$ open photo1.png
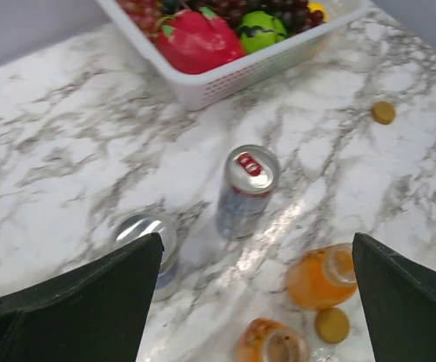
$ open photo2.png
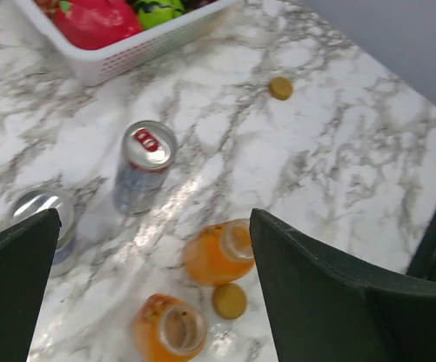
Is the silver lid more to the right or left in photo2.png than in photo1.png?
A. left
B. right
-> A
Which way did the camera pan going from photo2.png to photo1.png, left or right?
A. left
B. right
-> A
